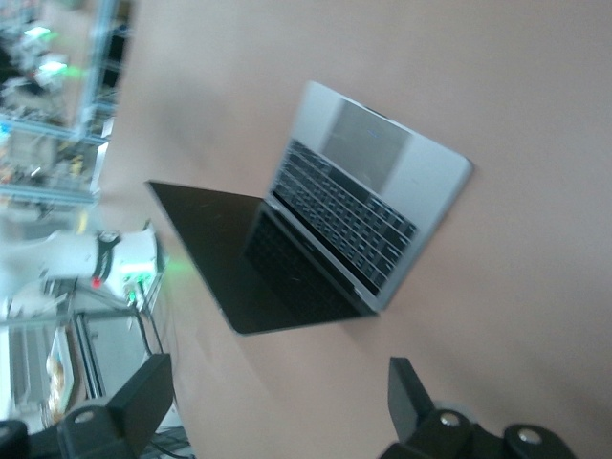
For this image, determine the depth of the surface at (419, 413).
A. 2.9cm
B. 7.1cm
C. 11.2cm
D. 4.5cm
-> C
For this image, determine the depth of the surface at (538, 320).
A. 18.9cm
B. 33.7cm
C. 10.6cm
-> B
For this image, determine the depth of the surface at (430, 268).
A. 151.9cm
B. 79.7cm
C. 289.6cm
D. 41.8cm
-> D
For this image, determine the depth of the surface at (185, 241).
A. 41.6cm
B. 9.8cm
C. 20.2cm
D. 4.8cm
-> A
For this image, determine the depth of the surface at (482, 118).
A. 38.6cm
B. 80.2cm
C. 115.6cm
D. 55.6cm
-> A
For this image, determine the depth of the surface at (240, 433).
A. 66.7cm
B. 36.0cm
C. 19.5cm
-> A
